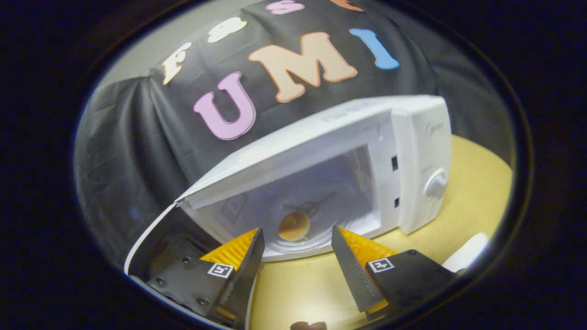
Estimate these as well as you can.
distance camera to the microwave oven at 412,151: 12.2 cm.
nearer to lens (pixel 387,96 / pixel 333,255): Pixel 333,255.
